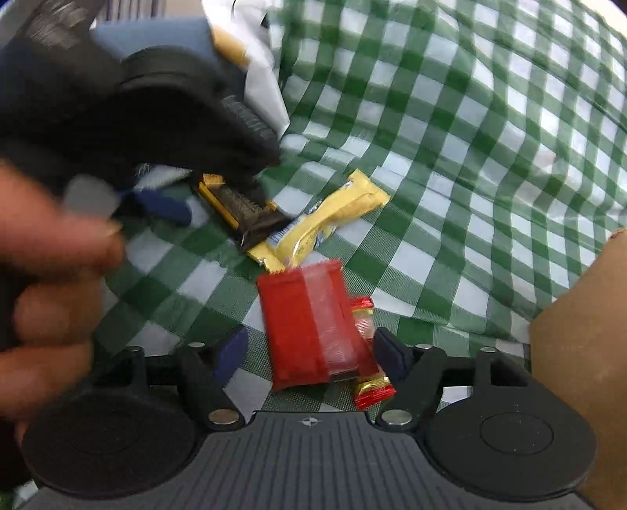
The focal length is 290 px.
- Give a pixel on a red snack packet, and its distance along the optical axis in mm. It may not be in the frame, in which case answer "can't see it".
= column 309, row 321, 150 millimetres
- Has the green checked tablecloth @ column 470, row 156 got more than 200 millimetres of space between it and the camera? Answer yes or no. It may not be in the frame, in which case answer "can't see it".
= Yes
